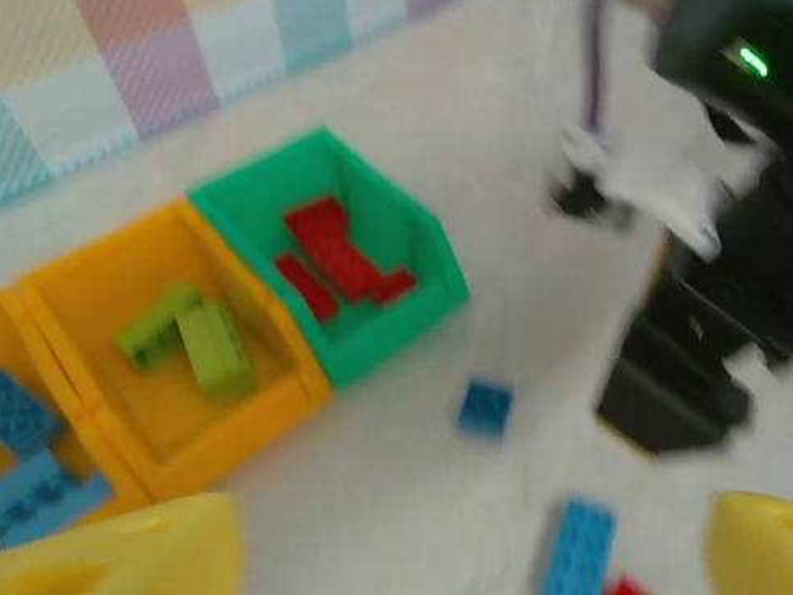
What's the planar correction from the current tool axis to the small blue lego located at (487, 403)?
Aligning the claw with the small blue lego located at (487, 403) in the gripper's frame takes 12 mm to the right and 188 mm down.
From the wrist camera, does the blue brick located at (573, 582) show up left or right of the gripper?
Right, I think.
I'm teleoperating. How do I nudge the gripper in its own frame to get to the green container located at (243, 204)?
The gripper should go 172 mm to the left, 88 mm down and 400 mm forward.
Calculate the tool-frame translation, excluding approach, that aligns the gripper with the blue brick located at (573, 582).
To line the gripper up with the blue brick located at (573, 582) in its own frame, it should move 59 mm to the right and 239 mm down.
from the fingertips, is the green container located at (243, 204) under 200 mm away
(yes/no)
No
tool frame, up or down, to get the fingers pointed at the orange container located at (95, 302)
Go down.
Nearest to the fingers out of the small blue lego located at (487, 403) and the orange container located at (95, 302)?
That's the small blue lego.
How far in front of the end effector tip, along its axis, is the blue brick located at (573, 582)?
183 mm more.
